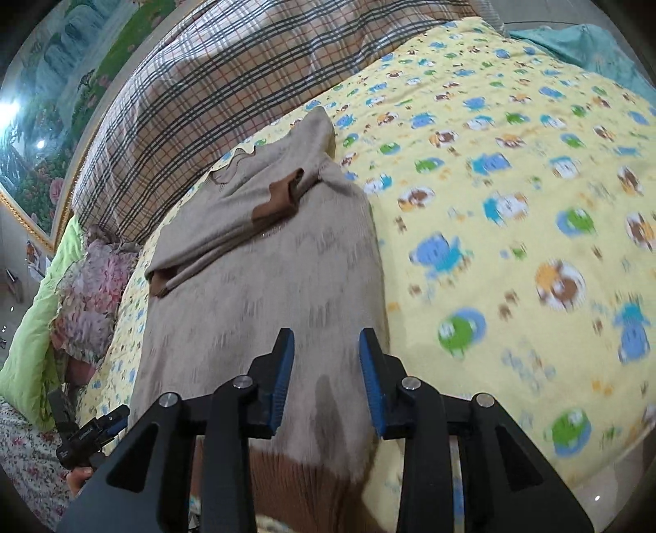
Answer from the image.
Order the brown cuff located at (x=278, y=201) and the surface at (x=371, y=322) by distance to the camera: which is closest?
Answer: the surface at (x=371, y=322)
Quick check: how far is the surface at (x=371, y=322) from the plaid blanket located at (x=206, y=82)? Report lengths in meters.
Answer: approximately 0.599 metres
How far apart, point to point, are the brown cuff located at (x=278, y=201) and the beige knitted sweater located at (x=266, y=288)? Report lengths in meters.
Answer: approximately 0.124 metres
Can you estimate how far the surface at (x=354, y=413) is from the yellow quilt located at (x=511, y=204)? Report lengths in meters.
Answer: approximately 0.168 metres
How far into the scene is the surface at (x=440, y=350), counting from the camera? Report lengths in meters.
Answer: approximately 0.123 metres
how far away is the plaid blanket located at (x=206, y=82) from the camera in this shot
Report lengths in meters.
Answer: approximately 0.402 metres
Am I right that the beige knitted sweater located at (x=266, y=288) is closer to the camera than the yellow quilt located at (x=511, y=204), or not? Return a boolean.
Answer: false
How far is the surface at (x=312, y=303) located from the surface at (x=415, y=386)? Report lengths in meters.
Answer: approximately 0.126 metres
